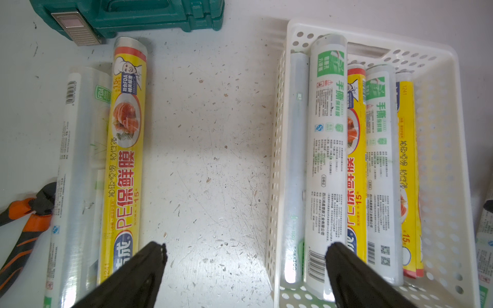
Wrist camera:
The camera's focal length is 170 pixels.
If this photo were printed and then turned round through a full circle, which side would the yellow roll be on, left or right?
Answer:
left
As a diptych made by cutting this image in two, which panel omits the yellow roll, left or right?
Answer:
right
